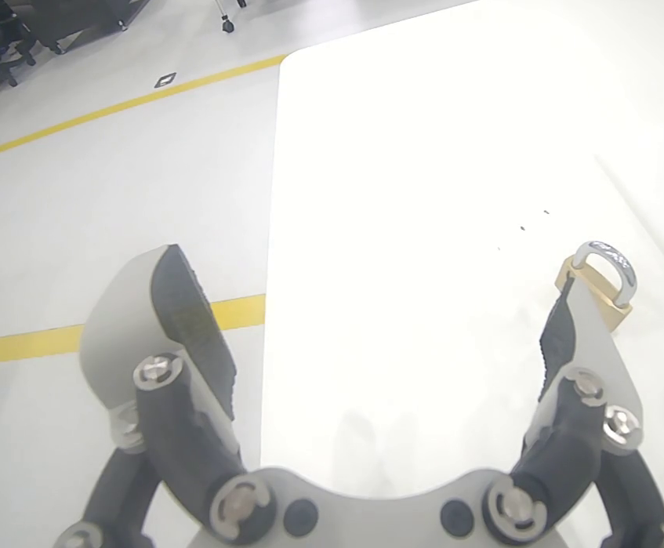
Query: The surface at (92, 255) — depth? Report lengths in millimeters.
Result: 1623 mm
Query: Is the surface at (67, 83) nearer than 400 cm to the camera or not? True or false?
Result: True
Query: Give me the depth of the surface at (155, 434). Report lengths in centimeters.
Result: 7.7 cm
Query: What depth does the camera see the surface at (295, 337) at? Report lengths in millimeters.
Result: 284 mm
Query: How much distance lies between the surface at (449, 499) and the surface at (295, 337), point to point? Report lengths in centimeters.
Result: 22.8 cm
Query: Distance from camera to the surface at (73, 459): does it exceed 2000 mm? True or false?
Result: False
